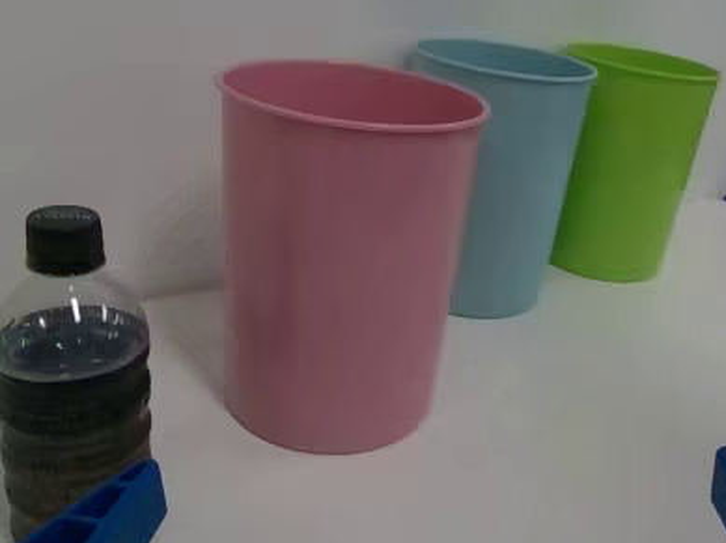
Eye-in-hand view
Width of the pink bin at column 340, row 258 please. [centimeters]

14.3

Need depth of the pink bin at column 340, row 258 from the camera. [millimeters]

420

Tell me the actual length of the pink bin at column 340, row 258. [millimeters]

270

